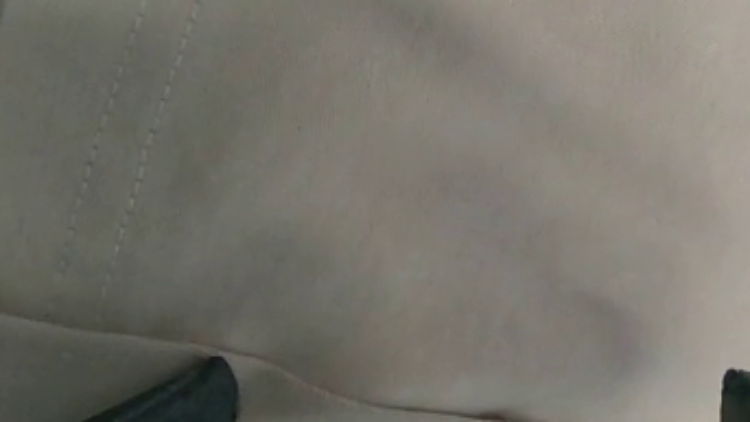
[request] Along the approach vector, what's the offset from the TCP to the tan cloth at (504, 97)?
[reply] 4.5 centimeters forward.
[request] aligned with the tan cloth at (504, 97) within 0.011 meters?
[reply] nope
